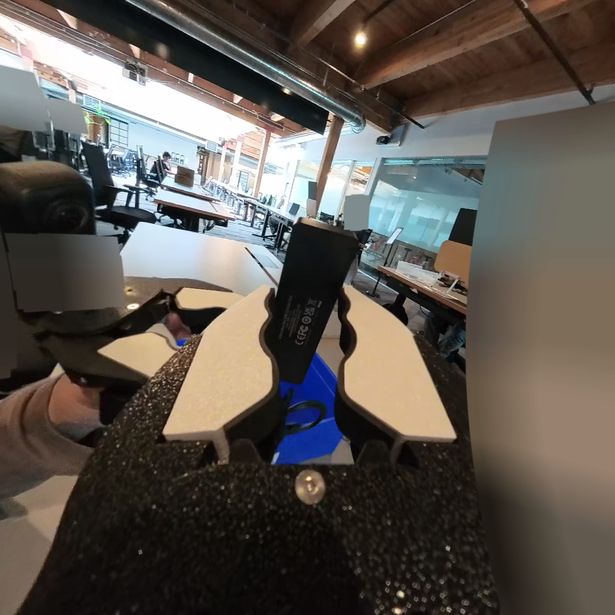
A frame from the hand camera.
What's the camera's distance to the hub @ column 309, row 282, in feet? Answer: 0.4 feet.
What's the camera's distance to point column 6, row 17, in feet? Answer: 13.7 feet.
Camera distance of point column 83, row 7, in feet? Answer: 10.7 feet.
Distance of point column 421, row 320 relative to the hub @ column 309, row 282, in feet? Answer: 13.2 feet.
